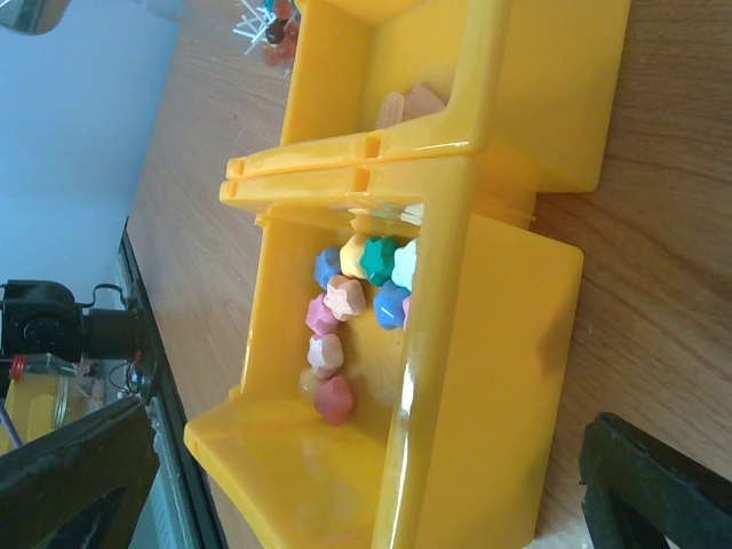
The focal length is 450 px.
[INFO] the spot at pixel 198,23 depth estimate: 0.318 m
[INFO] the spot at pixel 387,277 depth estimate: 0.203 m
[INFO] the spot at pixel 307,352 depth estimate: 0.253 m
[INFO] the spot at pixel 495,293 depth estimate: 0.119 m
[INFO] the spot at pixel 345,141 depth estimate: 0.131 m
[INFO] the spot at pixel 360,366 depth estimate: 0.228 m
